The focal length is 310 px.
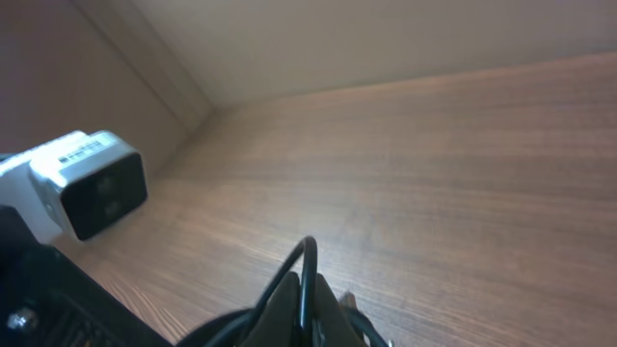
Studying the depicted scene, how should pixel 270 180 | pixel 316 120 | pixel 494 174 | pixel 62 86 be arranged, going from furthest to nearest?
pixel 62 86 → pixel 316 120 → pixel 270 180 → pixel 494 174

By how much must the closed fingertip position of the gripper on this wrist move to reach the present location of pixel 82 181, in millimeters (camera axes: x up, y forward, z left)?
(31, 46, 101)

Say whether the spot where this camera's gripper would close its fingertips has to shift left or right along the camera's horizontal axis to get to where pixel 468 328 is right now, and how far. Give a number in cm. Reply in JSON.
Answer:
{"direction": "right", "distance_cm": 13.6}

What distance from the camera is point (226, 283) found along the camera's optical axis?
16.83 inches

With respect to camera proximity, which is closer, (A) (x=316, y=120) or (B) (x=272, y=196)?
(B) (x=272, y=196)

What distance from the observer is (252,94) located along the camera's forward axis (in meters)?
0.800

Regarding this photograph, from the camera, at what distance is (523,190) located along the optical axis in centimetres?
31.5

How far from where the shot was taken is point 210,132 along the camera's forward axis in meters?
0.820

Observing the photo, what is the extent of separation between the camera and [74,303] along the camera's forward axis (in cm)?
10.9

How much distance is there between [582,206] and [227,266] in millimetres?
414

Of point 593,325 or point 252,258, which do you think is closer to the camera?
point 593,325

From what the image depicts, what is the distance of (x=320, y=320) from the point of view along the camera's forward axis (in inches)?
2.49

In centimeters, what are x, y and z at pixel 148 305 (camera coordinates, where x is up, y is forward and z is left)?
(-20.3, 47.4, 23.9)

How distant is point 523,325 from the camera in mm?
242

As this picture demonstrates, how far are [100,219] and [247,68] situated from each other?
0.639 meters

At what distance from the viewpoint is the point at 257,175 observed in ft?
1.871

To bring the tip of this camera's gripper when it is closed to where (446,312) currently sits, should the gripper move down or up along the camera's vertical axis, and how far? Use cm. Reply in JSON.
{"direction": "down", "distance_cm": 8.9}

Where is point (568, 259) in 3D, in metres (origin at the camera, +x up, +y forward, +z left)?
(-0.073, 0.258, -0.219)

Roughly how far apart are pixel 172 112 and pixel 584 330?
87.4 cm

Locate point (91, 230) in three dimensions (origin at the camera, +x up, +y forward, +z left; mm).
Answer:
(-29, 156, 108)

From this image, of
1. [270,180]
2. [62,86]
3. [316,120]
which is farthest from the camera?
[62,86]

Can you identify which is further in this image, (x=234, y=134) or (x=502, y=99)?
(x=234, y=134)

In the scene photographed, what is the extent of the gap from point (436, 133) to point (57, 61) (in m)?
0.762

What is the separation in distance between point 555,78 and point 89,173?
1.639 ft

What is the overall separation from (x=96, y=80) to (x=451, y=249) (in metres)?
0.792

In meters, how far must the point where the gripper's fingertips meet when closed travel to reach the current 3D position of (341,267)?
0.276

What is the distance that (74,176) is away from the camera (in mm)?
139
